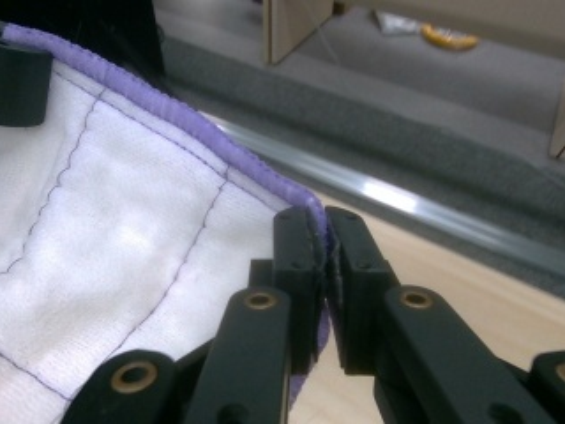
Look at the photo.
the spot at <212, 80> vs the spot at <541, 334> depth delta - 1.3m
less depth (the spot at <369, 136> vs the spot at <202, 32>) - the spot at <369, 136>
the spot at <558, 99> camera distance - 1.6m
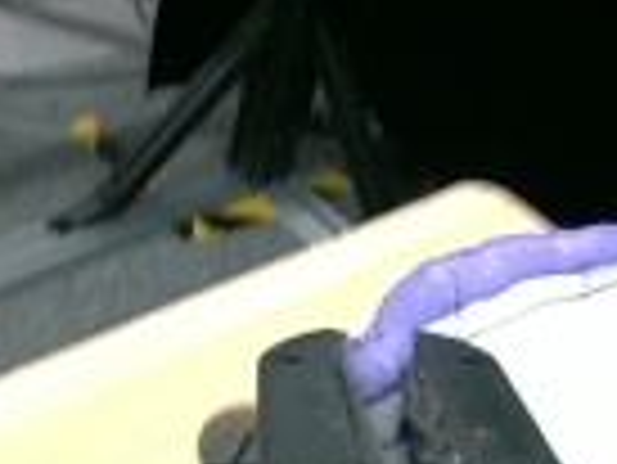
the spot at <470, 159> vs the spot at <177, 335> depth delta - 0.9m
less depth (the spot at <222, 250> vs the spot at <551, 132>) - the spot at <551, 132>
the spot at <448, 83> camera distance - 1.4m
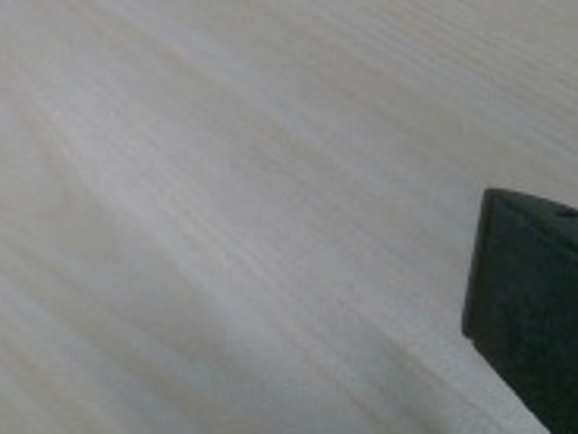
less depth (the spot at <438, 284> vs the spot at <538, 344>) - the spot at <538, 344>
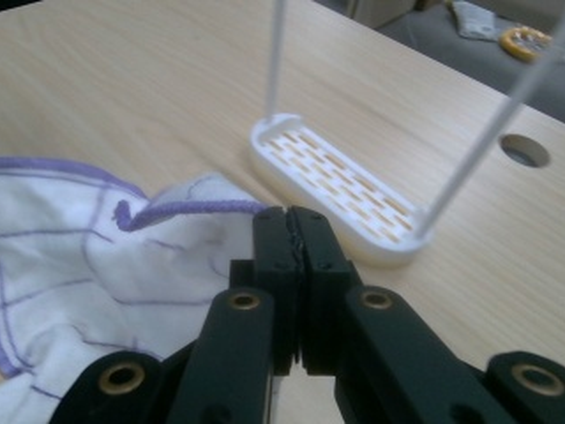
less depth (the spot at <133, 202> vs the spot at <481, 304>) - the spot at <133, 202>
